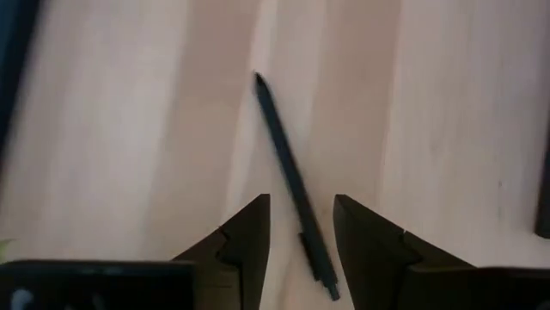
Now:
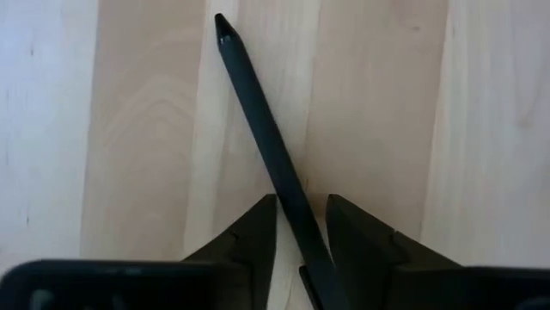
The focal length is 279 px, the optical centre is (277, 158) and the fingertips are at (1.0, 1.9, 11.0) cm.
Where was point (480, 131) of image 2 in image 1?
[409, 153]
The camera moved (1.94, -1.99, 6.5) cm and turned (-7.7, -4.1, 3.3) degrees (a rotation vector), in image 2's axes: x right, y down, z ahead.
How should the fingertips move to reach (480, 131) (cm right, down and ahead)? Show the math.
Same point in image 1: (409, 153)
Lens distortion: small
Corrected for the turn = (409, 153) rotated by (7.7, 4.1, -3.3) degrees = (435, 106)
Disparity in x = 435 - 480 = -45 px
Pixels from centre = 435 - 277 = 158 px
Depth = (focal length * move right - pixels from centre * move ahead) / disparity = (279 * 1.94 - 158 * 6.5) / (-45) = (541.26 - 1027) / (-45) = -485.74 / (-45) = 10.8 cm
Right of the camera = (x - centre x) * depth / focal length = (480 - 277) * 10.8 / 279 = 7.9 cm
Down from the camera = (y - centre y) * depth / focal length = (131 - 158) * 10.8 / 279 = -1.0 cm
From the fingertips = (right, down, depth) - fingertips = (7.9, -1.0, 10.8) - (1.0, 1.9, 11.0) = (6.9, -2.9, -0.2) cm
Between the fingers? no
